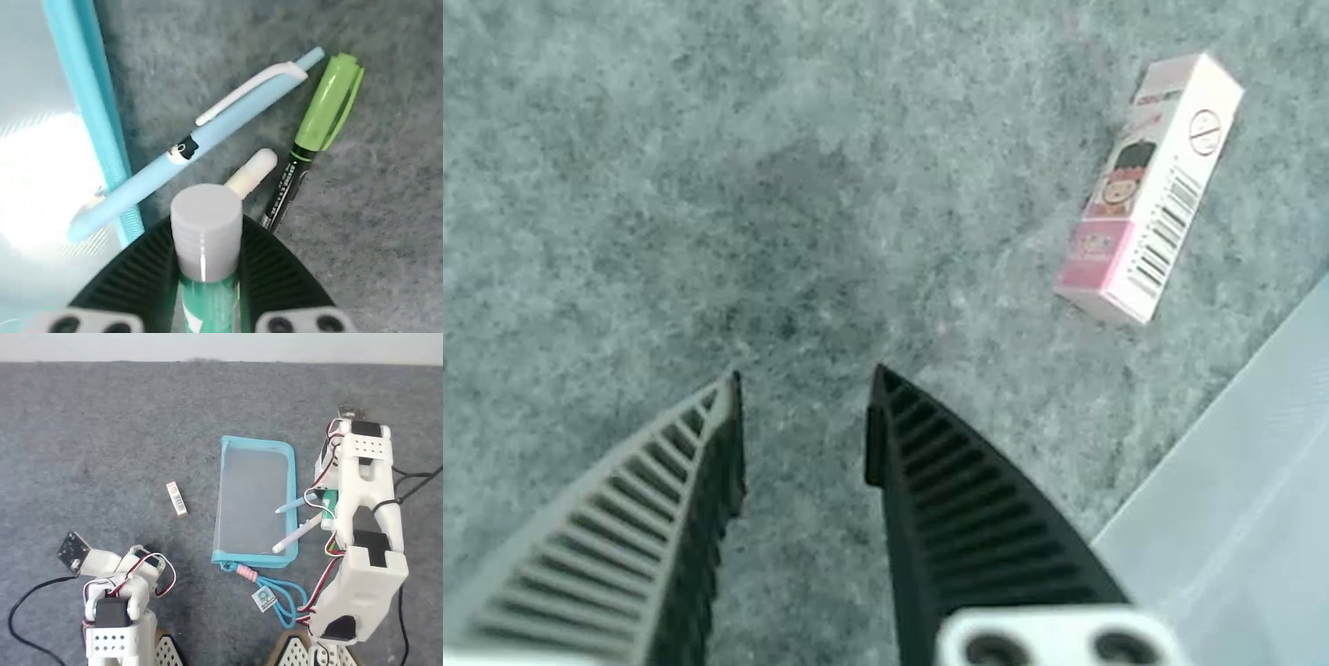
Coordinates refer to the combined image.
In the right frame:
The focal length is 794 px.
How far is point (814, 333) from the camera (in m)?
0.172
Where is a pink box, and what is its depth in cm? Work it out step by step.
Pixel: (1152, 189)
Edges: (1095, 315), (1205, 54)
Apparent size = sqrt((1205 - 1095)^2 + (315 - 54)^2) = 283 px
True size: about 7.2 cm
Distance = focal length * true size / apparent size = 794 * 7.2 / 283 = 20.2 cm
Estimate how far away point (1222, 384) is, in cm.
23.5
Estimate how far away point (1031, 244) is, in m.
0.201
